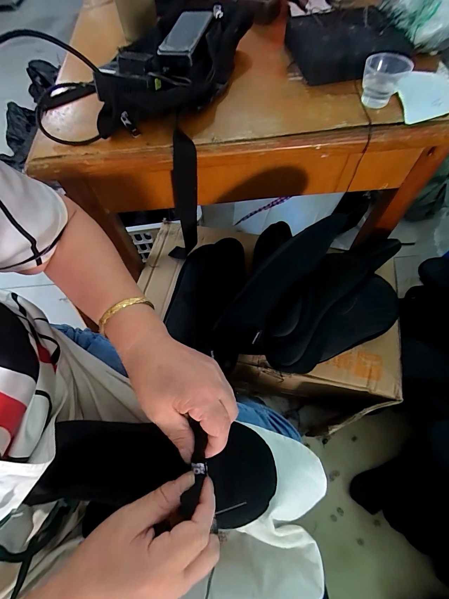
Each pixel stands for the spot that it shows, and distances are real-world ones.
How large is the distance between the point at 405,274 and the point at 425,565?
0.767 m

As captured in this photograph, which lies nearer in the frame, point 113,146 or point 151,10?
point 113,146

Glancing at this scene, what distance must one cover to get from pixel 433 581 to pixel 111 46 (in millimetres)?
1372

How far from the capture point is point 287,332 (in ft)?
1.307

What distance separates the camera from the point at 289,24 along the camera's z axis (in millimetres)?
440

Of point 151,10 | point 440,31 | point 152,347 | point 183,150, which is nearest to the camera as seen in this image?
point 152,347

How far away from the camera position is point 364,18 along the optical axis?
42.4cm

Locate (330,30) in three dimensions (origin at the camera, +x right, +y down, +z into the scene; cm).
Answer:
(16.2, -41.1, 41.9)

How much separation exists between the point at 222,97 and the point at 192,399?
413mm

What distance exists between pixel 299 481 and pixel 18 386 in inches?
11.14

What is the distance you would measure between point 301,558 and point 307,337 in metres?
0.262

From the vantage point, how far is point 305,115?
37.0 cm

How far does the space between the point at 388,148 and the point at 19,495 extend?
0.558 meters

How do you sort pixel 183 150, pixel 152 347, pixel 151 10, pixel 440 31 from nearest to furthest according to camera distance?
pixel 152 347
pixel 183 150
pixel 440 31
pixel 151 10

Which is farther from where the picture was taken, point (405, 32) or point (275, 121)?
point (405, 32)

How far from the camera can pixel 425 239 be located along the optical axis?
36.84 inches

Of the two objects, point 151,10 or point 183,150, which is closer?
point 183,150

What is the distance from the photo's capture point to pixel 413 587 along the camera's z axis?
0.586 metres

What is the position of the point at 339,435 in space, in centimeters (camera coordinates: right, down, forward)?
(29.8, 35.1, 71.2)

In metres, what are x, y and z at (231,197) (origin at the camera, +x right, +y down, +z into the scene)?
(0.012, -0.173, 0.465)

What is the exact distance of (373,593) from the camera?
1.895ft

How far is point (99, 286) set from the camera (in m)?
0.287

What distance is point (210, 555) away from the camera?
0.218 m
